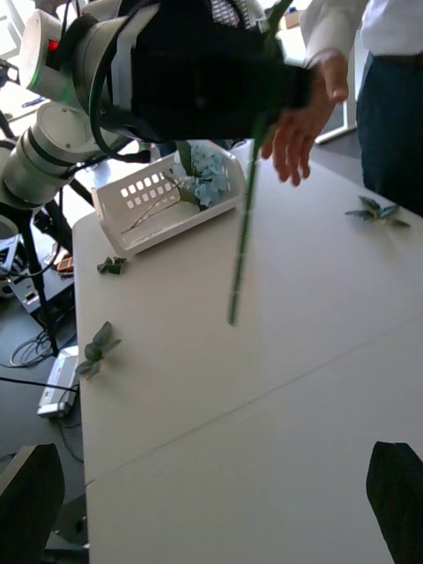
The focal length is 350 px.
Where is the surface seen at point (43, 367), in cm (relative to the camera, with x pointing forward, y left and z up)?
(178.6, 84.7, -43.5)

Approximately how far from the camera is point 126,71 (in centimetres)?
18.7

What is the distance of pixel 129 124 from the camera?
21.2 cm

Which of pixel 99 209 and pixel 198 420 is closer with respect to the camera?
pixel 198 420

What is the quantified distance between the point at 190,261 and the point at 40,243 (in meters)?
2.025

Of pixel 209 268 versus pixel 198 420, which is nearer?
pixel 198 420

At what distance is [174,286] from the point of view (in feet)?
2.439

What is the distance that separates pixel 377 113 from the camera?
0.792 metres

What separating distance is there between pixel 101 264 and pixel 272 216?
442 millimetres

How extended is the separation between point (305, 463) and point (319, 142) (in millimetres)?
2704

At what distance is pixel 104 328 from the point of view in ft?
2.291

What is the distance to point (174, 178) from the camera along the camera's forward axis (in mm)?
1017

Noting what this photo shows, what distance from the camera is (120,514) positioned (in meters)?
0.442

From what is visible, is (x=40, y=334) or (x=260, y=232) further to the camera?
(x=40, y=334)

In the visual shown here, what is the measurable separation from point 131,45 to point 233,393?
0.455m

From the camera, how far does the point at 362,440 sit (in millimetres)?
421

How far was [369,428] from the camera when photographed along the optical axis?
0.429 meters

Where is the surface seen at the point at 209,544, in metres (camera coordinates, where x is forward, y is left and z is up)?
(0.390, -0.003, -0.298)

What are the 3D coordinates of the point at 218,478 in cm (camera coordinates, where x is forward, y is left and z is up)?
(43.9, -1.4, -25.0)

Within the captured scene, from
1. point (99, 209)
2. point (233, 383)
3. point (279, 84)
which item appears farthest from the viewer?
point (99, 209)

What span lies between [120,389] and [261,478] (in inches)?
10.83

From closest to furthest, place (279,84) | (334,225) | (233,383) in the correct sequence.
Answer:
(279,84)
(233,383)
(334,225)

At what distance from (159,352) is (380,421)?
14.19 inches
